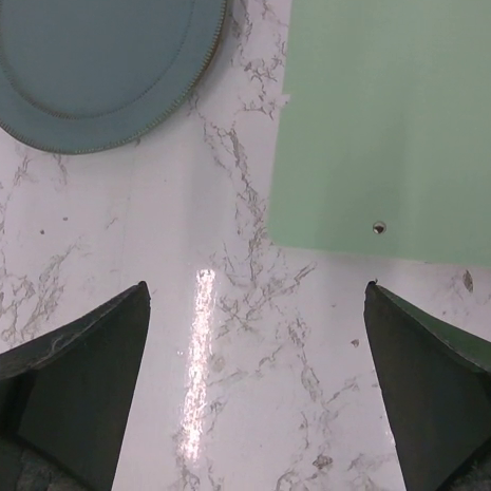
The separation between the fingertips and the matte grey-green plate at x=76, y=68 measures 257 millimetres.
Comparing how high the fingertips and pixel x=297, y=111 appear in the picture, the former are lower.
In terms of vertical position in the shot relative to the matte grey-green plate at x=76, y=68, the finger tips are further down.
